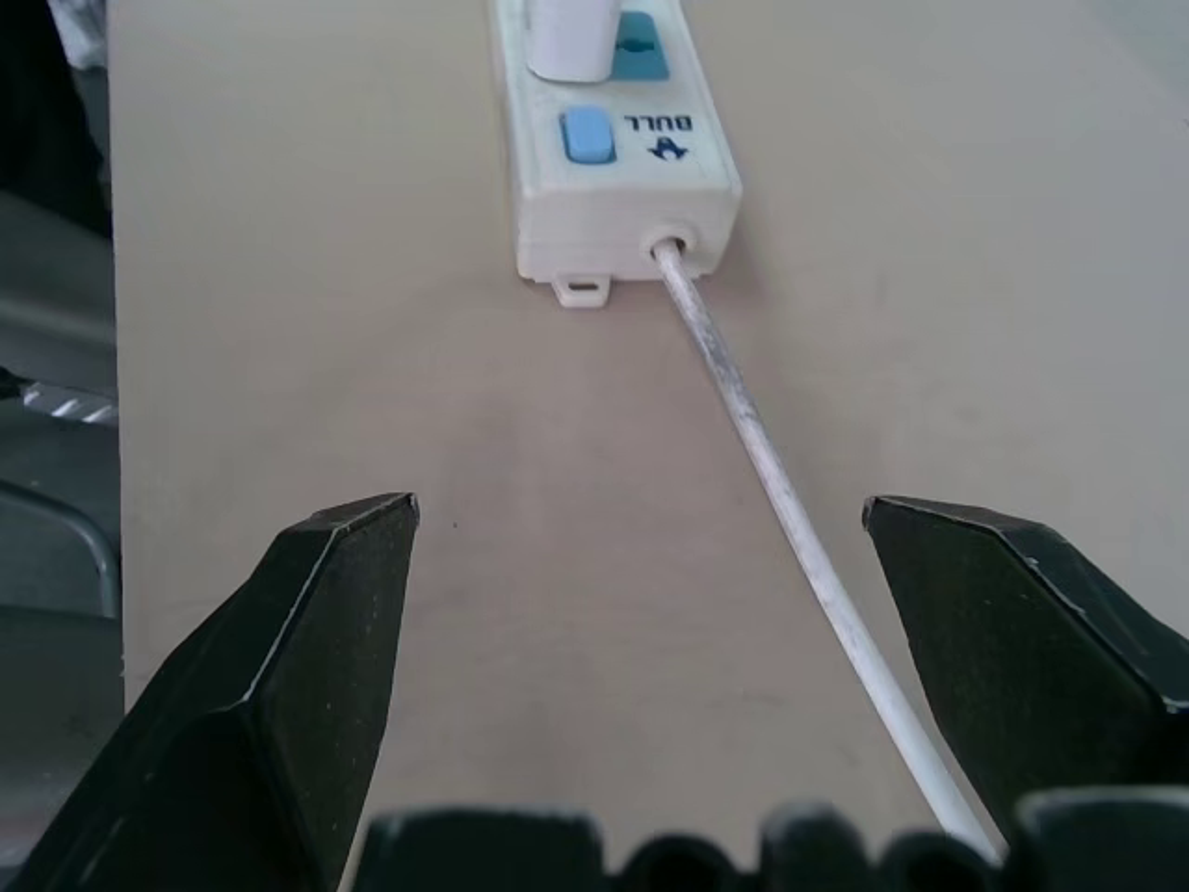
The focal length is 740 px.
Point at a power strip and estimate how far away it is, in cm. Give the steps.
Position in the image: (621, 158)
Opposite edges: (509, 158), (723, 135)
Size in pixels = sqrt((723 - 509)^2 + (158 - 135)^2) = 215 px
Physical size: about 5.7 cm
Depth = focal length * physical size / size in pixels = 740 * 5.7 / 215 = 19.6 cm
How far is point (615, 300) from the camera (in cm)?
21.3
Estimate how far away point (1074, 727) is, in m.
0.064
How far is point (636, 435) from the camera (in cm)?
19.2
